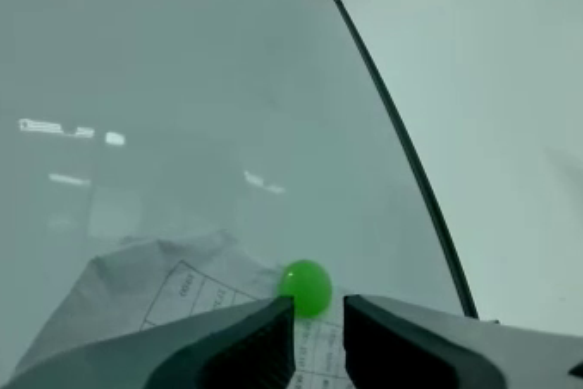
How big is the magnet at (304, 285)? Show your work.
Physical size: about 3.0 cm
Edges: (304, 260), (304, 319)
Size in pixels = 319 - 260 = 59 px
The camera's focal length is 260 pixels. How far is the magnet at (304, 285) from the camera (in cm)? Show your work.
Depth = focal length * physical size / size in pixels = 260 * 3.0 / 59 = 13.2 cm
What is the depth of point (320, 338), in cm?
12.5
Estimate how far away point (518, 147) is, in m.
0.571
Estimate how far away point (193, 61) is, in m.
0.172
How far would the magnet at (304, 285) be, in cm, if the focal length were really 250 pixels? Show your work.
Depth = focal length * physical size / size in pixels = 250 * 3.0 / 59 = 12.7 cm
